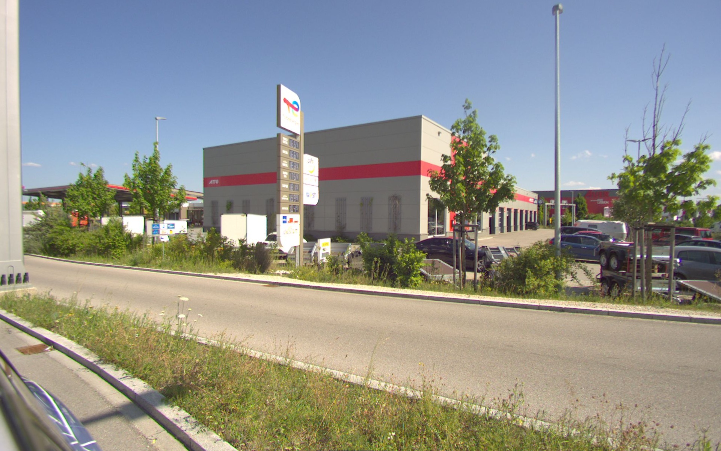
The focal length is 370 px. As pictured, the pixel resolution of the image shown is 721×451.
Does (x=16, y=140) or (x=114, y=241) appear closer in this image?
(x=16, y=140)

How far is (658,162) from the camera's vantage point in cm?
847

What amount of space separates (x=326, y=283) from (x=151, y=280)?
557cm

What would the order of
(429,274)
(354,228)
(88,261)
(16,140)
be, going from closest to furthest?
(16,140) < (429,274) < (88,261) < (354,228)

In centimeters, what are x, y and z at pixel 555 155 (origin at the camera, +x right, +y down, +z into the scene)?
(545, -182, 1018)

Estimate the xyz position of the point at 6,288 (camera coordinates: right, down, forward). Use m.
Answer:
(-7.48, 1.34, 8.03)

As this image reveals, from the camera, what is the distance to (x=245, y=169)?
36278 mm

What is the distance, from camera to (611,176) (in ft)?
30.2

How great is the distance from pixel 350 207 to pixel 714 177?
2292cm

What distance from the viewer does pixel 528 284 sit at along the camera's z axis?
9488 mm

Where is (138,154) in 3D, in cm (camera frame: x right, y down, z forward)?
(-1047, -326, 1806)

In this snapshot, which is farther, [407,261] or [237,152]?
[237,152]

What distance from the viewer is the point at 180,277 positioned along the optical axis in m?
12.1

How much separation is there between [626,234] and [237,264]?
37342mm

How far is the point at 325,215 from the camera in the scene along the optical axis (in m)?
30.9

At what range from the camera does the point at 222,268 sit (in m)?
12.9

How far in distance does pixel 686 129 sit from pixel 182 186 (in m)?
19.5

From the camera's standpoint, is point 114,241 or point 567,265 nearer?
point 567,265

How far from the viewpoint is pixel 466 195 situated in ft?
34.1

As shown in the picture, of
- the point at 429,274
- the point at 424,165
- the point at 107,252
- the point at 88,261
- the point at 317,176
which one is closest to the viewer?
the point at 429,274

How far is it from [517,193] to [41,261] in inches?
900

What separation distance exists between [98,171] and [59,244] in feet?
15.3

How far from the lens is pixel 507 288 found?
9.65m
